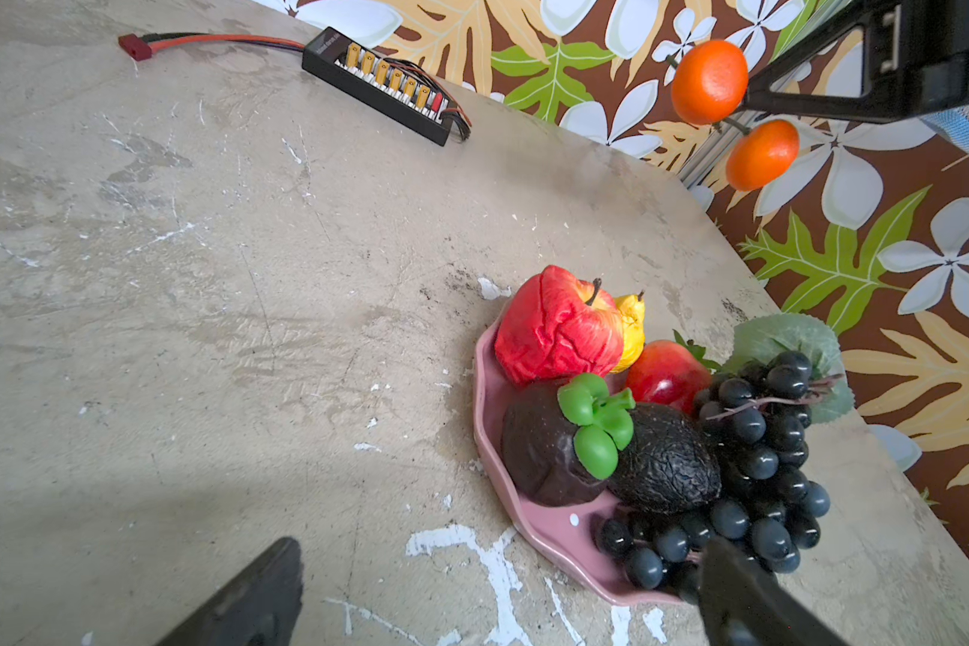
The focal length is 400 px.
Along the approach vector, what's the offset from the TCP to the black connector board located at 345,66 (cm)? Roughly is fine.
37 cm
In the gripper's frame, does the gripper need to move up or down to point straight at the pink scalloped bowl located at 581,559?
down
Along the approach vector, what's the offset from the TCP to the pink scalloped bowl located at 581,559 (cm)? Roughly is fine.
8 cm
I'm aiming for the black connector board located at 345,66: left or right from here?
left
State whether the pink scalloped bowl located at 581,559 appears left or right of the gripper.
right
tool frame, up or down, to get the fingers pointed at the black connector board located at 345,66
up
